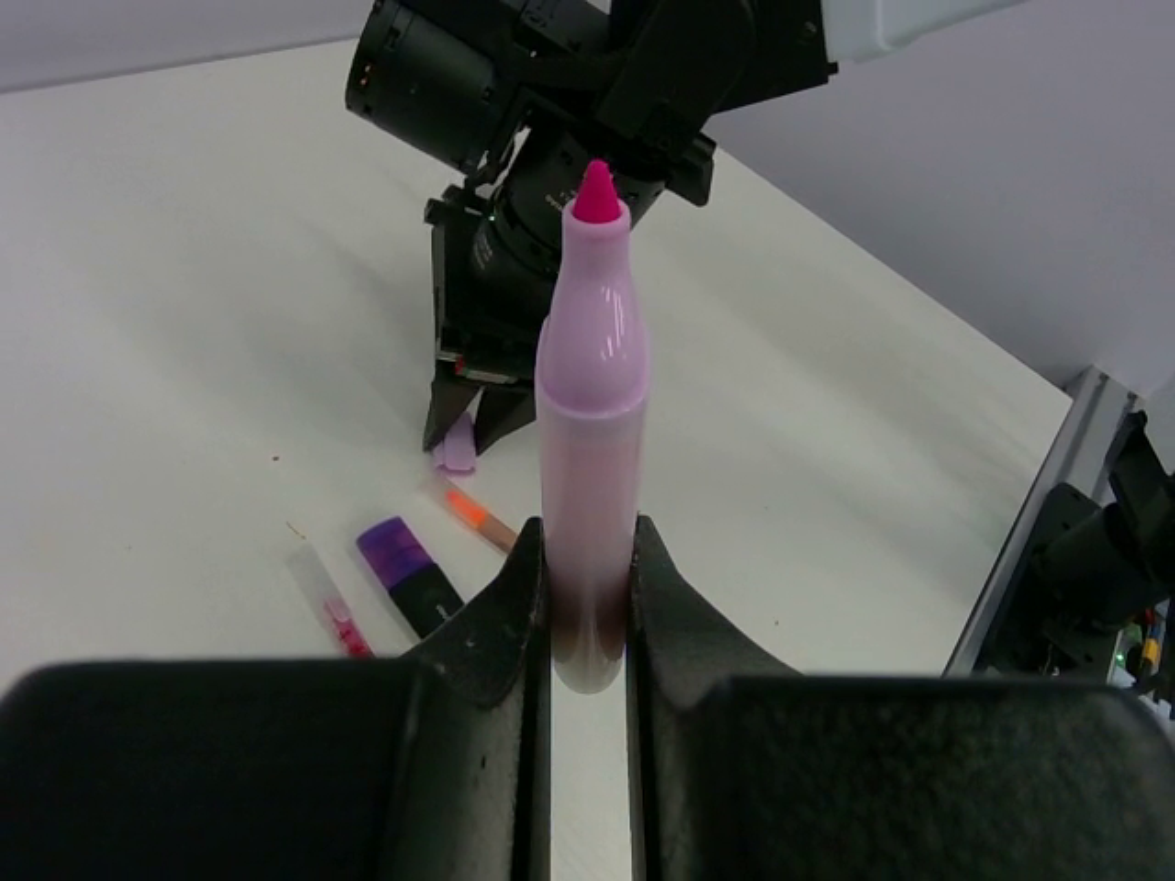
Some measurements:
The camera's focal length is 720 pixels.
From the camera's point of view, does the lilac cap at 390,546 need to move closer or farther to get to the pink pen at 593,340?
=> Closer
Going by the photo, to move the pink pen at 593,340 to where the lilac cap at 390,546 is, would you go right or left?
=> Left
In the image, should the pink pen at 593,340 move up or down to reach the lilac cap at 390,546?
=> Down
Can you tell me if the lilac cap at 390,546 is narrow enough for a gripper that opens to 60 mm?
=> Yep
